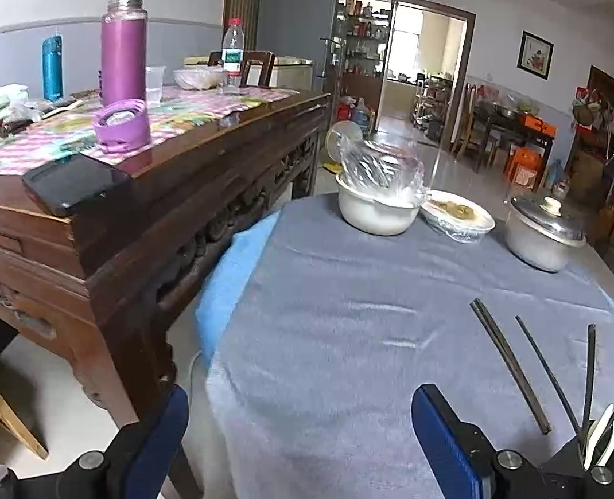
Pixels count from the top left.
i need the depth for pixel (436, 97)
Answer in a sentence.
Pixel (436, 97) sits 4.500 m from the camera.
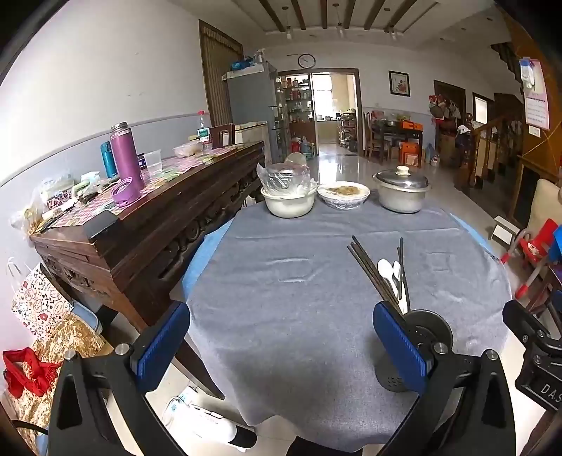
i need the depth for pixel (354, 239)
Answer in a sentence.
Pixel (354, 239) sits 0.544 m from the camera.
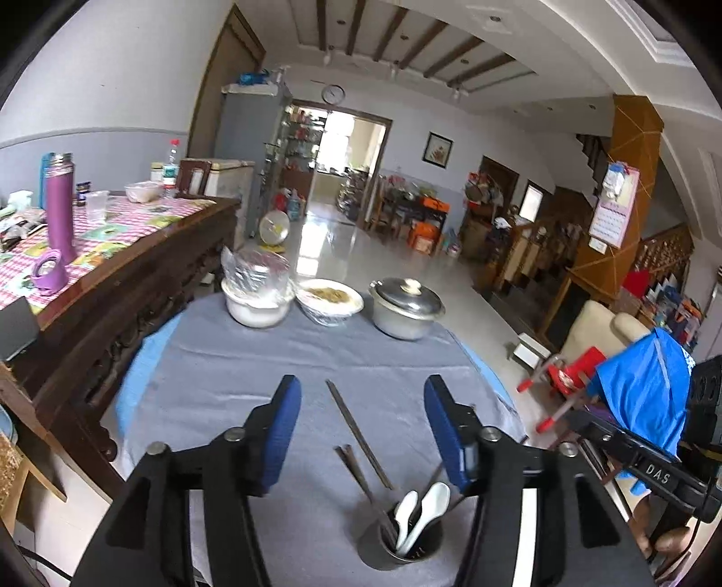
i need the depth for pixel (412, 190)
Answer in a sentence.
Pixel (412, 190) sits 4.362 m from the camera.
